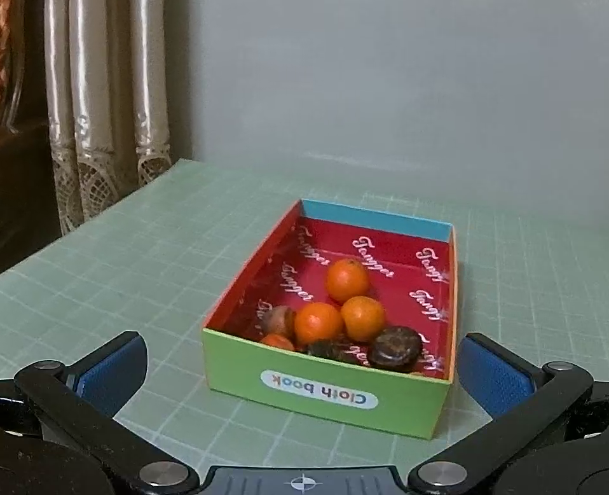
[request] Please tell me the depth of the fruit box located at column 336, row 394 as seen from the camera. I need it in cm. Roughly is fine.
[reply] 29 centimetres
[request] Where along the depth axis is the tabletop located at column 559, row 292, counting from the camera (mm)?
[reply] 462 millimetres
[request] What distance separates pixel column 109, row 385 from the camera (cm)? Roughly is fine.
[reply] 11 centimetres
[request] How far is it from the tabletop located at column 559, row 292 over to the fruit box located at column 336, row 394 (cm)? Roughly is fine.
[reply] 31 centimetres
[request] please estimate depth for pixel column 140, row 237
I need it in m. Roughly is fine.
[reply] 0.53 metres
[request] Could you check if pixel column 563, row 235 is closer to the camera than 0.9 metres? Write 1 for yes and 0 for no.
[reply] 1
